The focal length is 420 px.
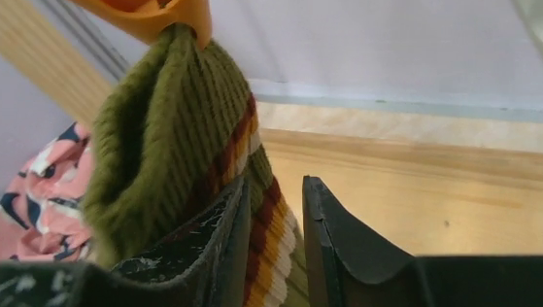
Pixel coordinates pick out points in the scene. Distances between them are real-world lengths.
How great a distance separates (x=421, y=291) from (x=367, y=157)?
1.585 feet

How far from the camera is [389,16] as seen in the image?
1.605ft

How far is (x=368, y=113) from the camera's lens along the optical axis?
59.1 centimetres

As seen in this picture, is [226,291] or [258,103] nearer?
[226,291]

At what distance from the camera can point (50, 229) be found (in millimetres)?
636

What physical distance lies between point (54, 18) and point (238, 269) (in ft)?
2.597

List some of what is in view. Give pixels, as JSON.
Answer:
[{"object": "olive striped sock", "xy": [159, 143]}]

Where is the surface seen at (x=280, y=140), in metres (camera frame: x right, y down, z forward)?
(0.013, -0.019, 0.582)

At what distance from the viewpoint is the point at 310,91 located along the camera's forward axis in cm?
67.1

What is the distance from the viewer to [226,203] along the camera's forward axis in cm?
11.6

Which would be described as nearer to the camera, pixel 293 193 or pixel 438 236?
pixel 438 236

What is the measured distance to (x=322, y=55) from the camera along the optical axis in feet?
1.962

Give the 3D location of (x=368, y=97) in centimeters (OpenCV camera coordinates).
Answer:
(14.5, -8.3, 61.5)

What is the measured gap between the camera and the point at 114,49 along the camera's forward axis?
32.91 inches

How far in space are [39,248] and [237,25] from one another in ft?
1.456

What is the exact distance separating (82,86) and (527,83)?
485 millimetres

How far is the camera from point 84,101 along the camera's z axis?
404 mm

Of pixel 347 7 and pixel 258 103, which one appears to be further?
pixel 258 103
